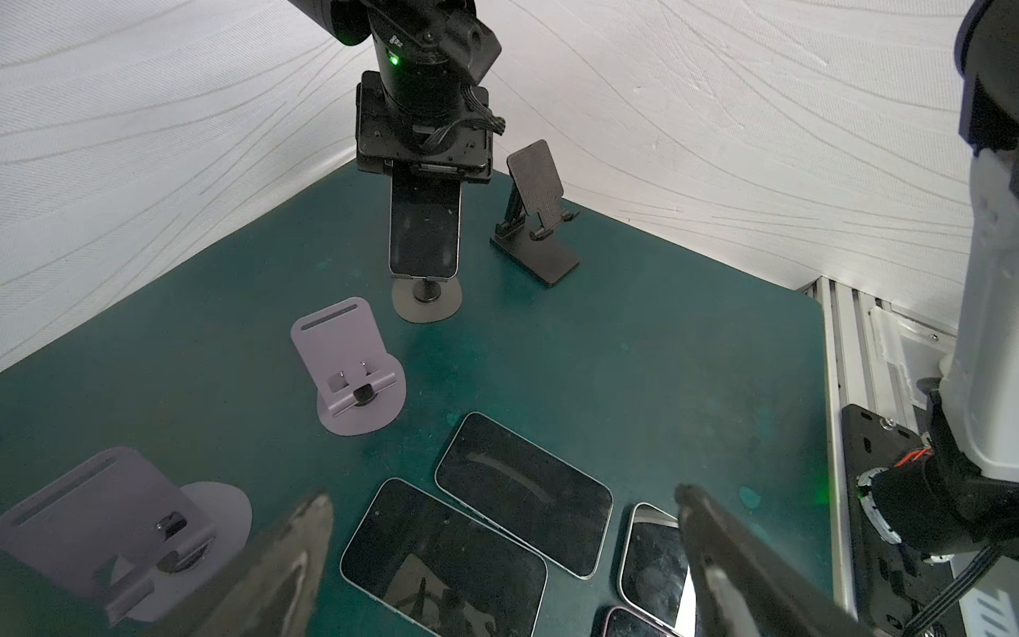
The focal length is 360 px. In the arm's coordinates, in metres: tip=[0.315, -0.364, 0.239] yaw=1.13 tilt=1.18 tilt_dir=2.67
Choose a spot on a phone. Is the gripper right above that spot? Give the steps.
Phone: at (425, 221)
Where the gripper would land: (475, 593)
Offset right in the image ≈ -0.065 m
Offset up in the image ≈ 0.279 m
Image right, in the arm's axes = (cos(yaw), sin(yaw)) = (cos(1.13), sin(1.13)) = (0.427, 0.904)
Image up, in the arm's axes = (-sin(yaw), cos(yaw)) = (-0.904, 0.427)
Move = offset right × image right + offset up × image up = -0.065 × (0.427, 0.904) + 0.279 × (-0.904, 0.427) = (-0.280, 0.060) m
New position = tip + move = (0.315, -0.364) + (-0.280, 0.060) = (0.035, -0.304) m
Distance to move = √((-0.280)² + 0.060²) = 0.286 m
Lined up (within 0.02 m)? 0.286 ≥ 0.02, so no
